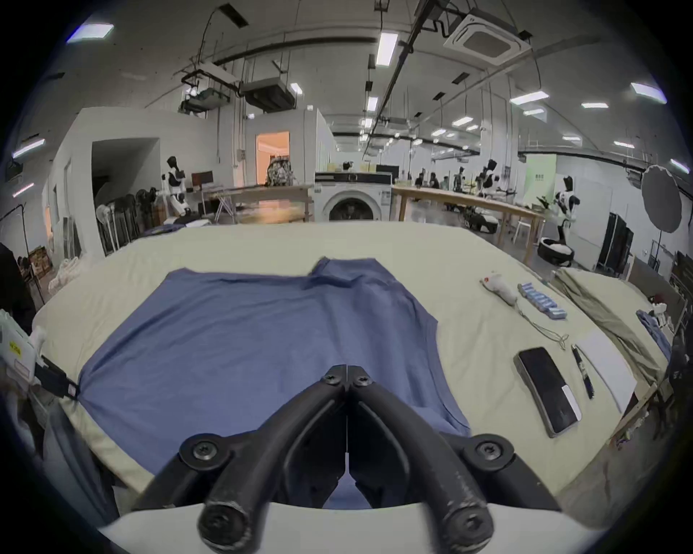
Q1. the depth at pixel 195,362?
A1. 24.8 cm

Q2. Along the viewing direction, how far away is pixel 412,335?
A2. 31.2 cm

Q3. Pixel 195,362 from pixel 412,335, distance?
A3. 35.2 cm

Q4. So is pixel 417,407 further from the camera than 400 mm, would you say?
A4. no

